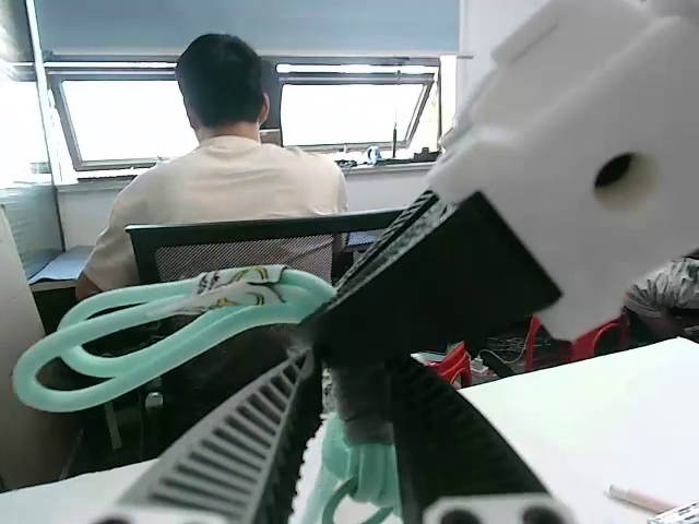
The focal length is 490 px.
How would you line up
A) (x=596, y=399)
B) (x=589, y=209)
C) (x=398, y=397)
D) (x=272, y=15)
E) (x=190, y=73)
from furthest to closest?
1. (x=272, y=15)
2. (x=190, y=73)
3. (x=596, y=399)
4. (x=398, y=397)
5. (x=589, y=209)

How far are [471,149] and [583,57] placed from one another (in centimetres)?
2.2

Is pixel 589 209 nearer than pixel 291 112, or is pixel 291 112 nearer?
pixel 589 209

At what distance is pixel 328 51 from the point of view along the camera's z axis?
218.6 centimetres

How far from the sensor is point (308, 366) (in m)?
0.118

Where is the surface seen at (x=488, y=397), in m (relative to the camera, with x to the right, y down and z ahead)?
(0.171, 0.166, 0.610)

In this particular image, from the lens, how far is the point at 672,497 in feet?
1.399

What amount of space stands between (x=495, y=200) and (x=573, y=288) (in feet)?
0.070

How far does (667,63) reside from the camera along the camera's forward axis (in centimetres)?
7.2

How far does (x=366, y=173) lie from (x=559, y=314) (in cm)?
232.7

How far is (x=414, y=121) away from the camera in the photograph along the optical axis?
2.432m

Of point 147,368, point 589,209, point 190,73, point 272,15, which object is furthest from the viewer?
point 272,15

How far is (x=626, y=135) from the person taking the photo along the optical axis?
0.076 metres

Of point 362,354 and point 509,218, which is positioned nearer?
point 509,218

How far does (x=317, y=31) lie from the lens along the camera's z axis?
2143mm

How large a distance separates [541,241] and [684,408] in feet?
2.016

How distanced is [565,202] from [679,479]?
498 millimetres

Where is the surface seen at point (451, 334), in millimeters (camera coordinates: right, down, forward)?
(21, 15, 102)

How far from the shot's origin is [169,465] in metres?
0.087

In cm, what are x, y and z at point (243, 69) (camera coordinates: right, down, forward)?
(-23.0, -41.6, 105.8)

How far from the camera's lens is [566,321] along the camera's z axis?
3.56 inches

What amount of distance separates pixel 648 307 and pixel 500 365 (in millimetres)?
651

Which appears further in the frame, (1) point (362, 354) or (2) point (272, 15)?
(2) point (272, 15)
